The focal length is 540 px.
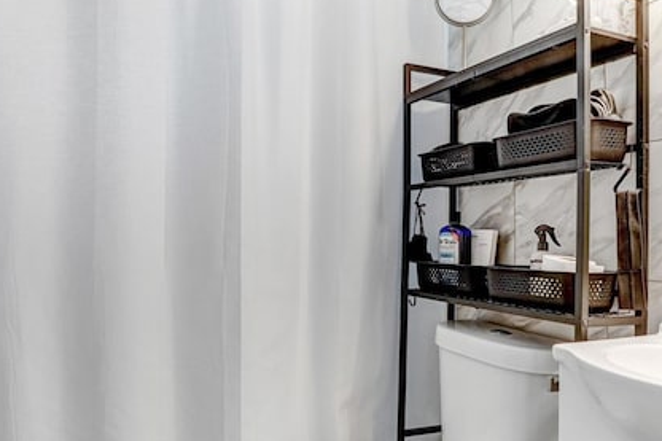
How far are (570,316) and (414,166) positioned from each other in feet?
2.60

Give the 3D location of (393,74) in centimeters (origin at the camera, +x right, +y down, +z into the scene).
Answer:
(20, -47, 177)

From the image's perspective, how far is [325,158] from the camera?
1668mm

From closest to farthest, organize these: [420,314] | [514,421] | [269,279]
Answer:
[514,421]
[269,279]
[420,314]

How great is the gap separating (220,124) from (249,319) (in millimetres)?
548

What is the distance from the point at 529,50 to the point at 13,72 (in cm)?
125

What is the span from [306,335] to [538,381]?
0.66 m

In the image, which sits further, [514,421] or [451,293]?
[451,293]

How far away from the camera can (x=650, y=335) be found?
119 centimetres

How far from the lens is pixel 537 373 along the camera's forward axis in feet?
4.15

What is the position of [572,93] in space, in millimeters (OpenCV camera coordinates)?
(618, -327, 1426)

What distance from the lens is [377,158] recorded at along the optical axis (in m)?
1.74

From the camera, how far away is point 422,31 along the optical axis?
1.84 m

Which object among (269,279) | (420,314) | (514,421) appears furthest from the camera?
(420,314)

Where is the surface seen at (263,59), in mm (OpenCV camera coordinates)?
(-197, -463, 1562)

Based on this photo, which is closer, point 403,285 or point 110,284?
point 110,284

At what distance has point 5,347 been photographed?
1304 mm

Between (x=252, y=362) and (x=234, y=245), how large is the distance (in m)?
0.33

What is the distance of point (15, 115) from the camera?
1.31 metres

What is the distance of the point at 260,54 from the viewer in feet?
5.09

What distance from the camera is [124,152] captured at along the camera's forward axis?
1.39m

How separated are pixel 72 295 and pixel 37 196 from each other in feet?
0.87
